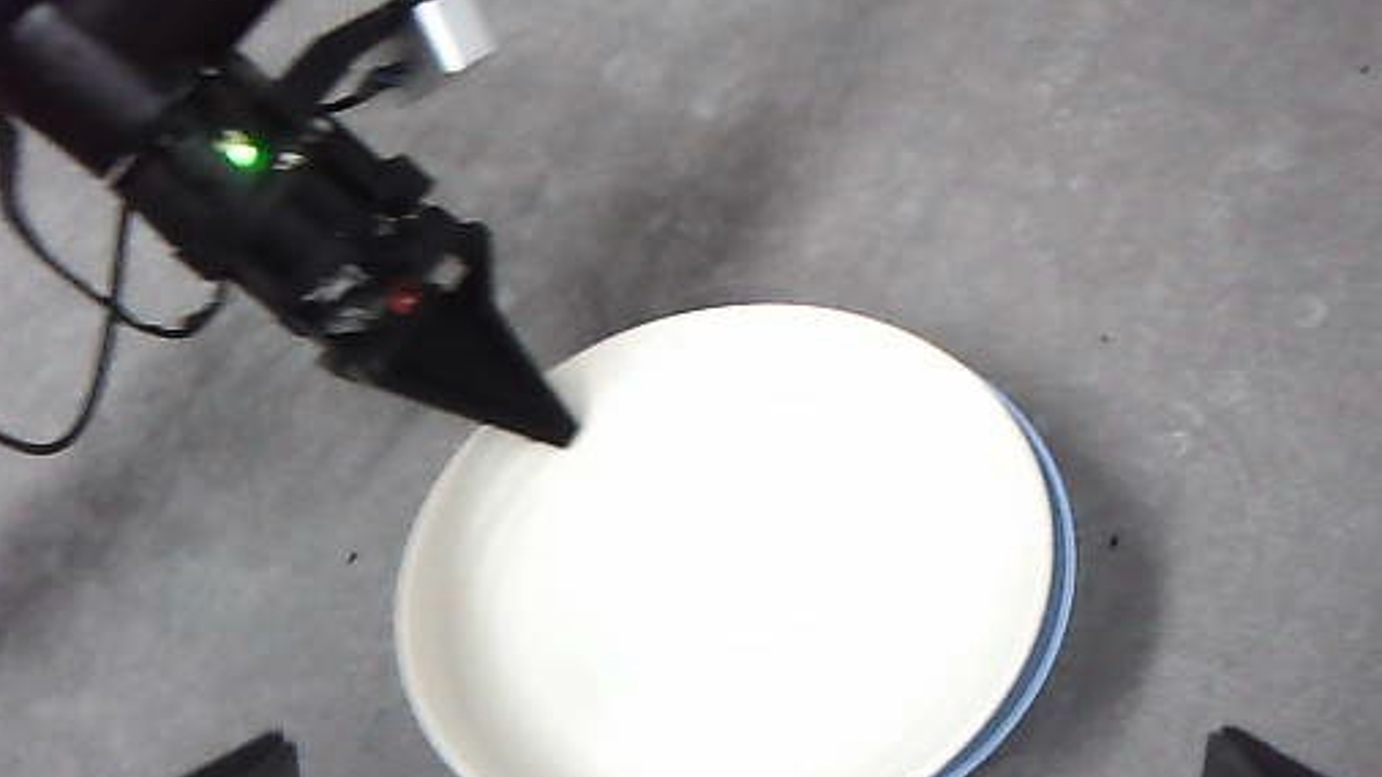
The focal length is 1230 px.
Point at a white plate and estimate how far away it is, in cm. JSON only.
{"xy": [693, 636], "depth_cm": 41.9}
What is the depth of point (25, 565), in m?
0.542
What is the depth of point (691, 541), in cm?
43.5
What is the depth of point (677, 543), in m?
0.436
